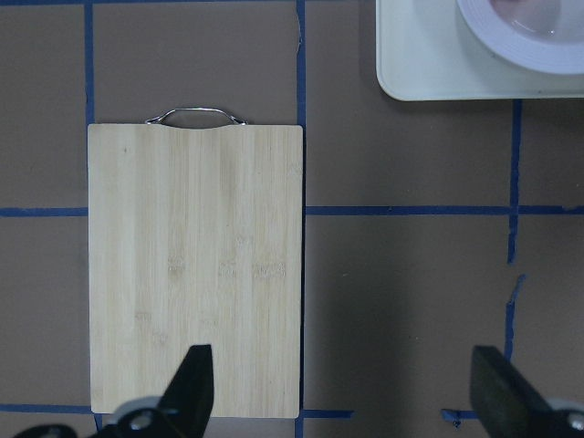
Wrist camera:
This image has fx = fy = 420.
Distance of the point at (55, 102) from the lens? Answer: about 48.6 centimeters
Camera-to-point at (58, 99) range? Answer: about 48.6 centimeters
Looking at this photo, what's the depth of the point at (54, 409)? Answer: about 50.7 centimeters
